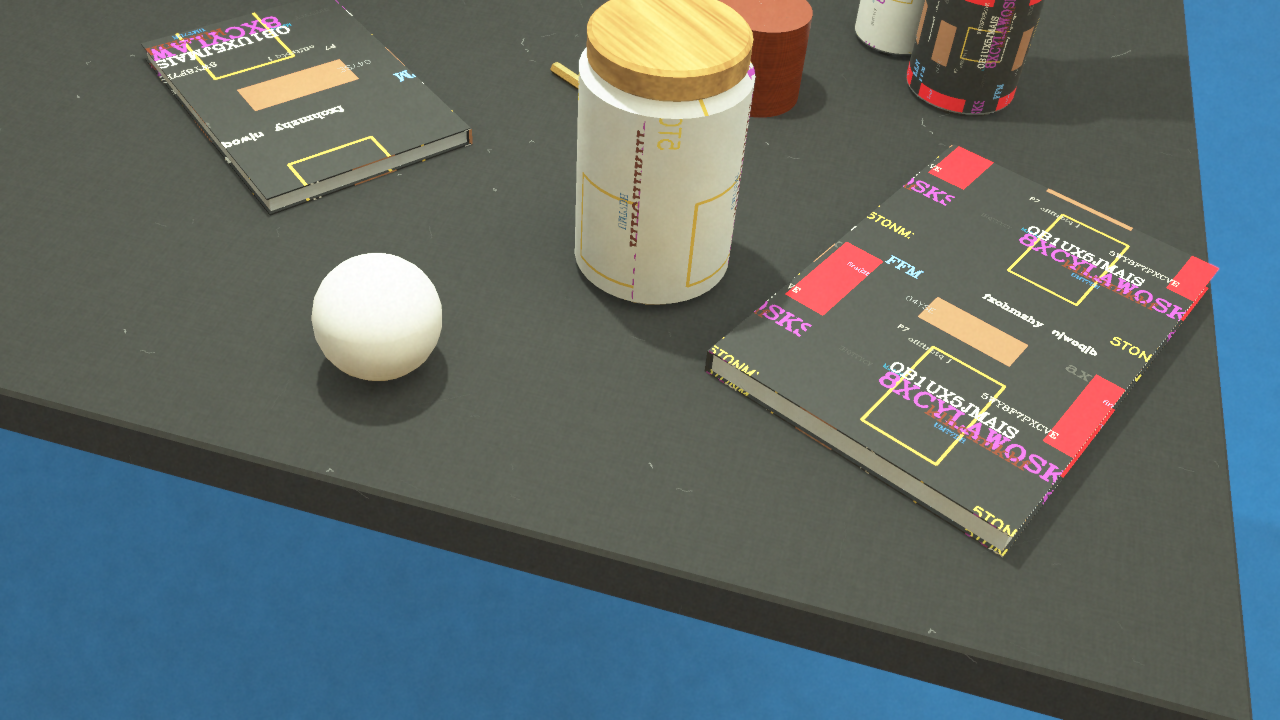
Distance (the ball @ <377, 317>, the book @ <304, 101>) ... 22.8 centimeters.
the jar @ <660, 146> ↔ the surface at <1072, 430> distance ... 21.8 centimeters.
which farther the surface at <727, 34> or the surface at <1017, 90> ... The surface at <1017, 90>.
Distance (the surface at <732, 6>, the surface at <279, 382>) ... 33.7 centimeters.
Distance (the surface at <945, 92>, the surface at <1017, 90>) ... 6.5 centimeters.
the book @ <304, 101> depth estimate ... 66.5 centimeters.
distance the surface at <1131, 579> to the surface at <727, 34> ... 28.2 centimeters.
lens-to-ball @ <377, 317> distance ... 49.3 centimeters.
